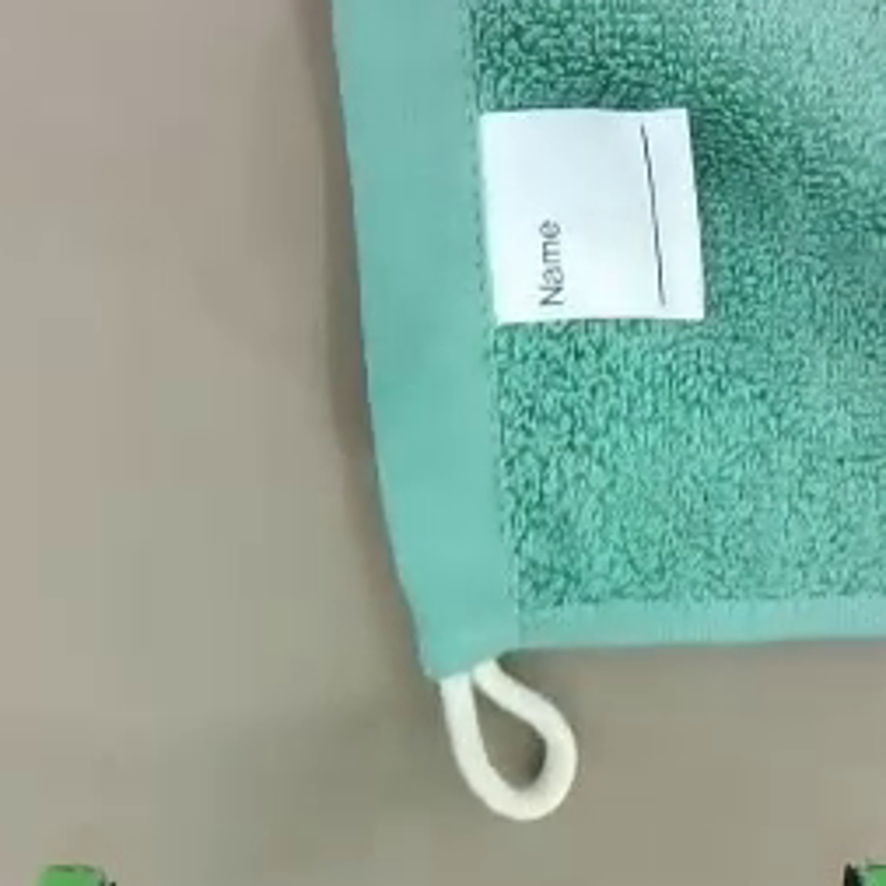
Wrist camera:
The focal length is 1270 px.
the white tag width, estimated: 3cm
